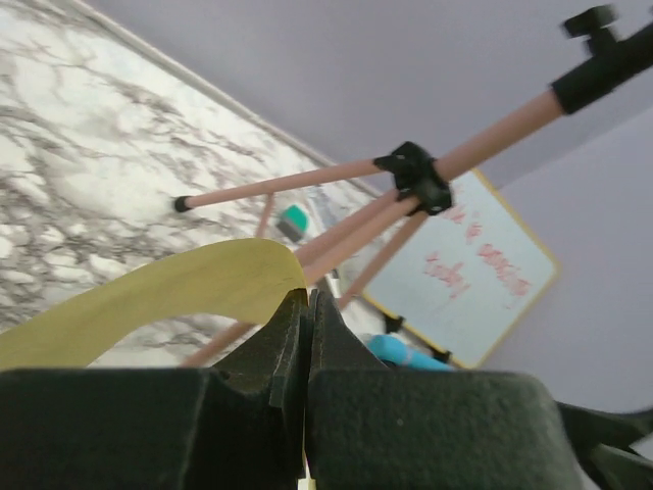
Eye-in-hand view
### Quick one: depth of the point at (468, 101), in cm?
The point at (468, 101) sits about 75.0 cm away.

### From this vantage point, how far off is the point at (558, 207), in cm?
The depth is 85.3 cm.

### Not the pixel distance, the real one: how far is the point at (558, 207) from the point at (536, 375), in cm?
Best guess: 35.5 cm.

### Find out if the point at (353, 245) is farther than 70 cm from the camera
no

